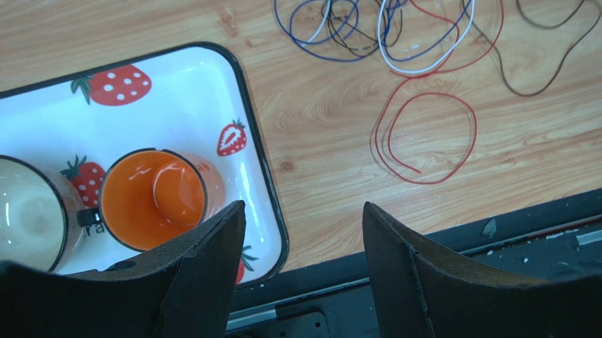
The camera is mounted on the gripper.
For the strawberry tray near 263,169, what's the left/right correction for the gripper? No need to be exact. -> Left by 0.05m
